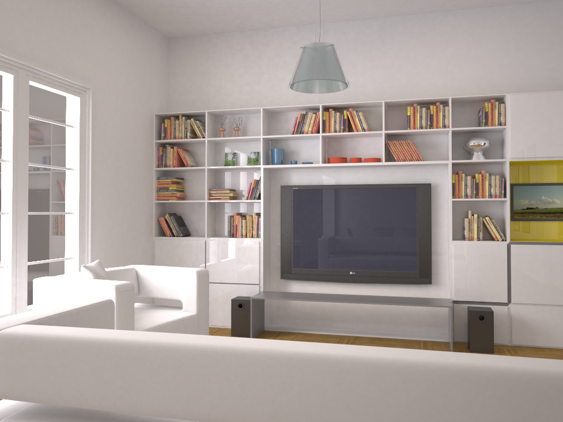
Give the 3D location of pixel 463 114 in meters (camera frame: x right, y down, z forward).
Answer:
(1.93, -1.03, 5.40)

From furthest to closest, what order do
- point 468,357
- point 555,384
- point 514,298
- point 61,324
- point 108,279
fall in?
point 514,298, point 108,279, point 61,324, point 468,357, point 555,384

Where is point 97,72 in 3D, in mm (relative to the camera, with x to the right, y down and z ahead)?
(-1798, -1359, 4987)

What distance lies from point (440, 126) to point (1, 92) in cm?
402

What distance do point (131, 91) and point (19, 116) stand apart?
67.3 inches

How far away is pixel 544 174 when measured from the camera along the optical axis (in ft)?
17.0

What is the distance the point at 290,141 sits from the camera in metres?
5.89

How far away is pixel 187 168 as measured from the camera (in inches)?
234

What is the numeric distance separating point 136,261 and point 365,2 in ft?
12.2

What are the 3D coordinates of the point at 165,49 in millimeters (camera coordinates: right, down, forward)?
(-1437, -2009, 6315)

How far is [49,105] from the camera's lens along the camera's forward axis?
442 cm

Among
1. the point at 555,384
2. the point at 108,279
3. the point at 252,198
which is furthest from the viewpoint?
the point at 252,198

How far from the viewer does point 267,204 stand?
19.2 ft

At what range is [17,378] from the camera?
1923 millimetres

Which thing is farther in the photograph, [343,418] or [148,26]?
[148,26]

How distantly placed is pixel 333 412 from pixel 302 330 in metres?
4.02

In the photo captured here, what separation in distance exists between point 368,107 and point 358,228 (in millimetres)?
1349

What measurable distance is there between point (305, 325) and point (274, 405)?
13.9 feet

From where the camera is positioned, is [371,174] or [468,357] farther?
[371,174]

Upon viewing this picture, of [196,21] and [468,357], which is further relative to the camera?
[196,21]

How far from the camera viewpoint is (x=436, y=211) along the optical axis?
5.47 metres

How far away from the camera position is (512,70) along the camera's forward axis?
17.6 feet

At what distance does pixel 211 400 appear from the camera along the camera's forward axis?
172 centimetres
